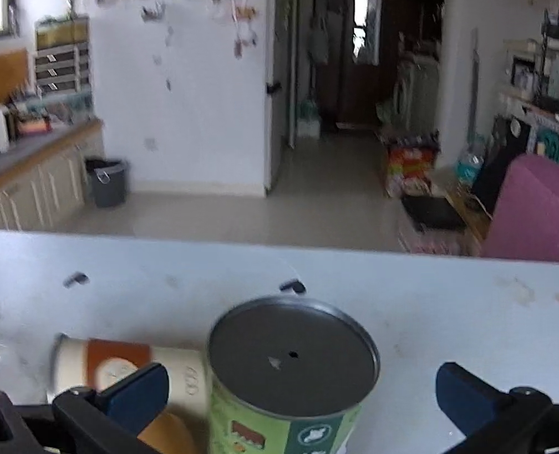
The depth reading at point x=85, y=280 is 1.4 ft.
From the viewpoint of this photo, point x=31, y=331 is 1.2 ft away.
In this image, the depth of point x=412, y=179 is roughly 8.0 ft.
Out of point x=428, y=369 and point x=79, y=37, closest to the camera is point x=428, y=369.
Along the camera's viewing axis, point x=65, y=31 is 6.8 ft out.
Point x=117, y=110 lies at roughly 7.9 ft from the camera.
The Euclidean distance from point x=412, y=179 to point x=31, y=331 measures 7.8 ft.
